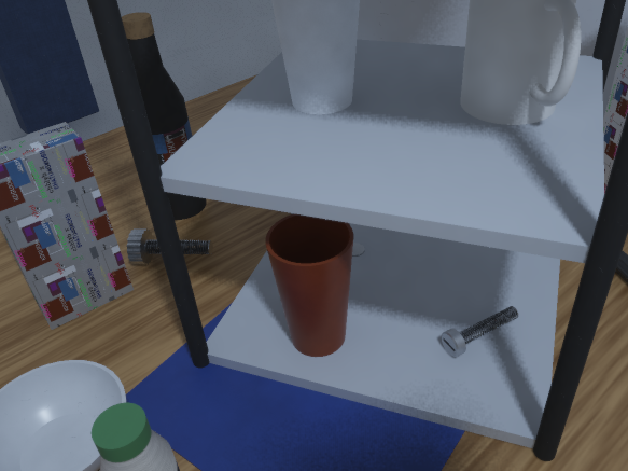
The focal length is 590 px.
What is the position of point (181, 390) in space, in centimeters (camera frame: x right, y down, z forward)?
(-11.3, 13.3, 51.0)

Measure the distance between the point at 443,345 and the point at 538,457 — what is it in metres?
0.114

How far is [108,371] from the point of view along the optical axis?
1.584 ft

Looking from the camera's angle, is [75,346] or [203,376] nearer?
[203,376]

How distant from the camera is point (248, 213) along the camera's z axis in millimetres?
711

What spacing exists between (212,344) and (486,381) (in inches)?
9.37

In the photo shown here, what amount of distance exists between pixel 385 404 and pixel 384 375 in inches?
0.99

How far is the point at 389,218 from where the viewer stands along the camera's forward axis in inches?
14.22

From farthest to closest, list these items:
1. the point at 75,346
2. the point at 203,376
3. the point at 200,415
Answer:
1. the point at 75,346
2. the point at 203,376
3. the point at 200,415

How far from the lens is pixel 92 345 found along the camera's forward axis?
1.840 feet

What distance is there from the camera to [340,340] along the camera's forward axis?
0.513m

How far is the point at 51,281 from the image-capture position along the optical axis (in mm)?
554

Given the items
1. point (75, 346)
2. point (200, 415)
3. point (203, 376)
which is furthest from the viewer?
point (75, 346)

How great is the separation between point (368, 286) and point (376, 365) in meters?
0.098

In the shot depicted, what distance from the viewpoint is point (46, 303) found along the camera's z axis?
56.2cm

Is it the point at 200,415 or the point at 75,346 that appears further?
the point at 75,346

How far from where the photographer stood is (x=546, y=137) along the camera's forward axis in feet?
1.375

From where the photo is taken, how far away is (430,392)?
47.6 centimetres

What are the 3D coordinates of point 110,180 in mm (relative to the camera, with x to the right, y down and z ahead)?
(-271, -73, 792)

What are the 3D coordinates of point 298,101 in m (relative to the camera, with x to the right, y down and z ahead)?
(-0.012, -0.107, 0.471)

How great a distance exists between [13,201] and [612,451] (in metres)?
0.514

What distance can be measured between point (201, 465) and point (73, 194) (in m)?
0.257
